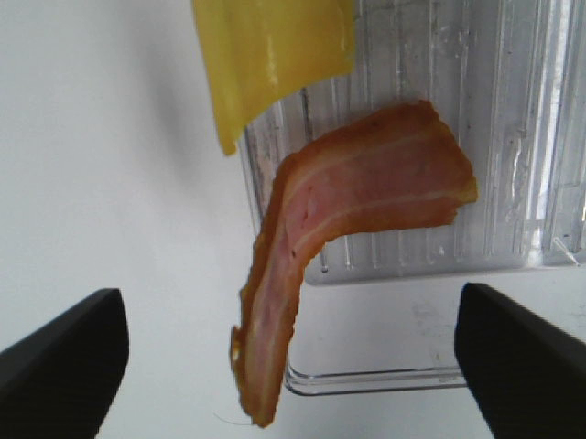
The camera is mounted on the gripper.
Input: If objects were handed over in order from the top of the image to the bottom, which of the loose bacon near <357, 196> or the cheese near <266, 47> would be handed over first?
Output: The cheese.
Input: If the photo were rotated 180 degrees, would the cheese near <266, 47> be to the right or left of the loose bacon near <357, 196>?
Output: Right.
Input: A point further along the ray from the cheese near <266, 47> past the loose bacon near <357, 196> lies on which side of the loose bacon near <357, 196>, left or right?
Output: Right.
